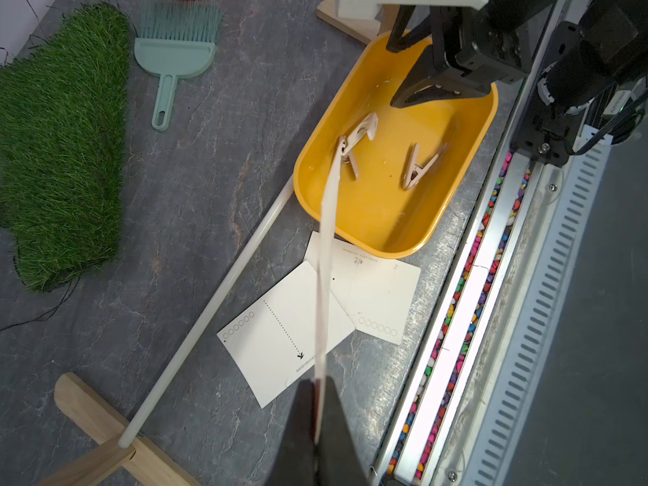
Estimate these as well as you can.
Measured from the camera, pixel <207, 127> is 377 millimetres away.
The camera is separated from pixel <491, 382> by 332 millimetres.
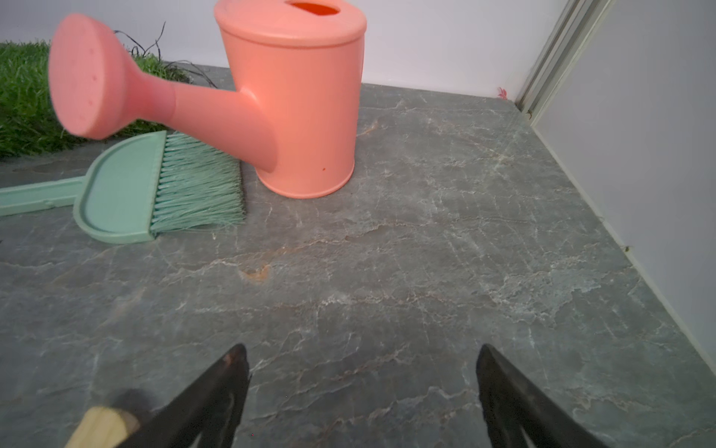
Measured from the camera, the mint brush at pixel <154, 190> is 199 millimetres away.
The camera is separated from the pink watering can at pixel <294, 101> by 155 millimetres.
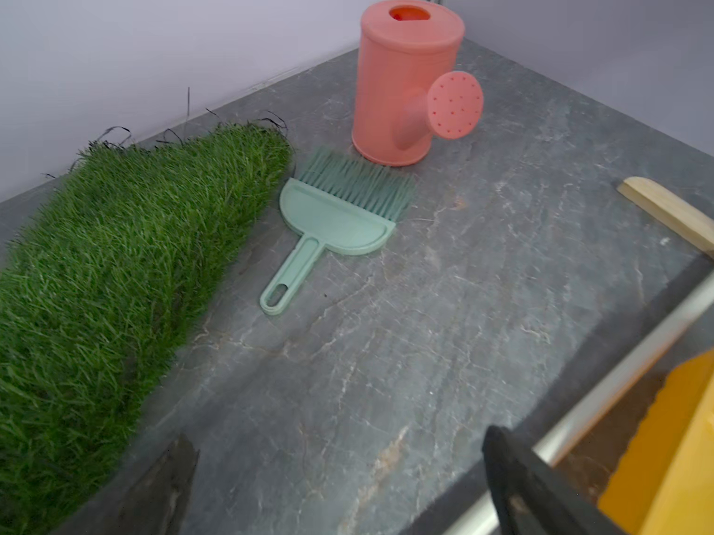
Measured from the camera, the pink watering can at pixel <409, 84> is 287 millimetres away.
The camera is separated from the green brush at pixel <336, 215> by 310 millimetres.
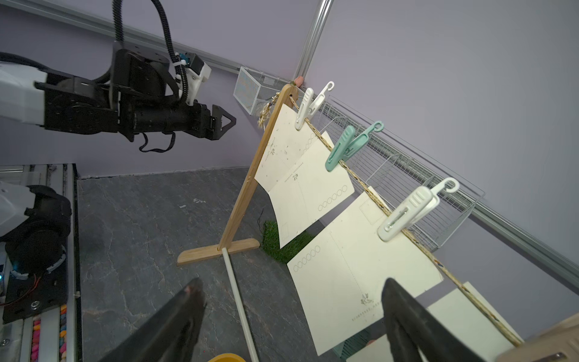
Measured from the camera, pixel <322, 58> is 846 millimetres away.
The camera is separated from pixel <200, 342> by 407 millimetres.
